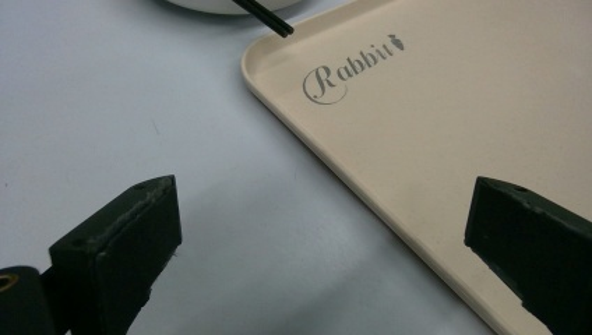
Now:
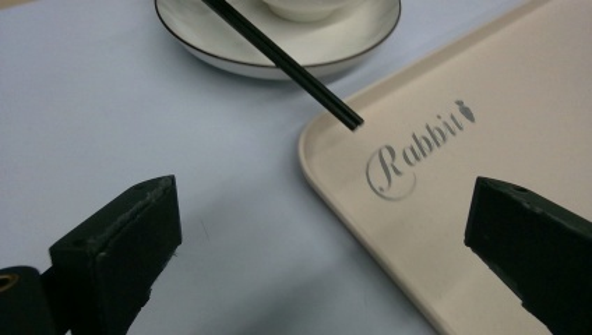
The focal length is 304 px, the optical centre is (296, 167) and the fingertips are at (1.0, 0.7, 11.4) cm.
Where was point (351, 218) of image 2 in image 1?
[287, 114]
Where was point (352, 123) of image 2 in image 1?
[284, 31]
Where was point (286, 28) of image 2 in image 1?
out of view
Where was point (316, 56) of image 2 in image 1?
out of view
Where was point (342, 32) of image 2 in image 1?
out of view
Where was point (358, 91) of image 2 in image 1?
[298, 21]
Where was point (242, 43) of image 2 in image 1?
out of view
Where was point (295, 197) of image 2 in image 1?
[238, 103]
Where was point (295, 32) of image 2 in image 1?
out of view
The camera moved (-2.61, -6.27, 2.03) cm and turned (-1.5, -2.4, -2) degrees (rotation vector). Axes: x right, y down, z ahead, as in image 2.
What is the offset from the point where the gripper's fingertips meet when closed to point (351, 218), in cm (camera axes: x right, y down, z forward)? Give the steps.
Match in image 1: (287, 114)
Lens distortion: small
Corrected for the turn = (287, 114) rotated by (1.5, 2.4, 2) degrees = (302, 106)
Shift in y = 106 - 218 = -112 px
Pixels from centre = 106 - 167 = -61 px
Depth = (focal length * move down - pixels from centre * move ahead) / shift = (304 * (-6.27) - (-61) * 2.03) / (-112) = (-1906.08 - (-123.83)) / (-112) = -1782.25 / (-112) = 15.9 cm
Right of the camera = (x - centre x) * depth / focal length = (351 - 296) * 15.9 / 304 = 2.9 cm
Down from the camera = (y - centre y) * depth / focal length = (218 - 167) * 15.9 / 304 = 2.7 cm
From the fingertips = (right, down, depth) - fingertips = (2.9, 2.7, 15.9) - (1.0, 0.7, 11.4) = (1.9, 2.0, 4.5) cm
Between the fingers? no
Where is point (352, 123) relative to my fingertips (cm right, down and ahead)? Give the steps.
Match in image 1: (284, 31)
Lens distortion: small
Corrected for the turn = (284, 31) rotated by (1.5, 2.4, 2) degrees = (302, 21)
Shift in y = 21 - 123 = -102 px
Pixels from centre = 21 - 167 = -146 px
Depth = (focal length * move down - pixels from centre * move ahead) / shift = (304 * (-6.27) - (-146) * 2.03) / (-102) = (-1906.08 - (-296.38)) / (-102) = -1609.7 / (-102) = 15.8 cm
Right of the camera = (x - centre x) * depth / focal length = (352 - 296) * 15.8 / 304 = 2.9 cm
Down from the camera = (y - centre y) * depth / focal length = (123 - 167) * 15.8 / 304 = -2.3 cm
From the fingertips = (right, down, depth) - fingertips = (2.9, -2.3, 15.8) - (1.0, 0.7, 11.4) = (1.9, -3.0, 4.4) cm
Between the fingers? no
